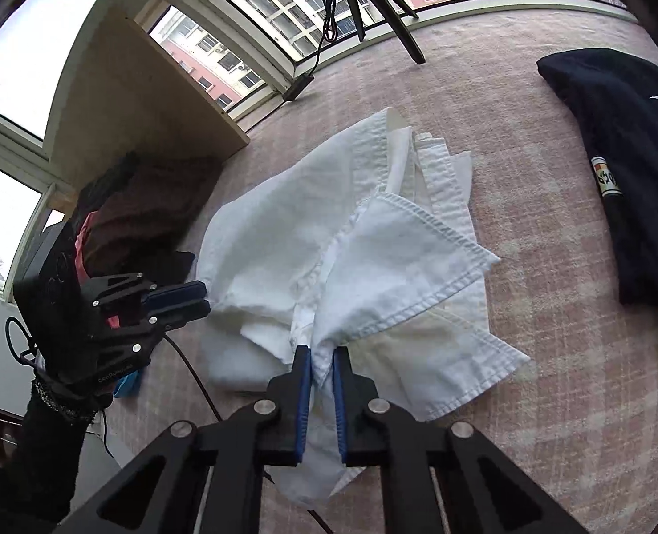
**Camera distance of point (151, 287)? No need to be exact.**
200 millimetres

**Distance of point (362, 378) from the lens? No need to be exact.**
95 millimetres

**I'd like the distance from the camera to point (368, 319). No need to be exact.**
116 millimetres

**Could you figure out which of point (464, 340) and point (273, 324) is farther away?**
Point (273, 324)

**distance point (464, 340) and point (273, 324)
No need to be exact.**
127 millimetres

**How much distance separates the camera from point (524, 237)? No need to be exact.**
145 millimetres

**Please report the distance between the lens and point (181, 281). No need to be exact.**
365 millimetres

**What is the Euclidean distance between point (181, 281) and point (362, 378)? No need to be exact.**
357 millimetres

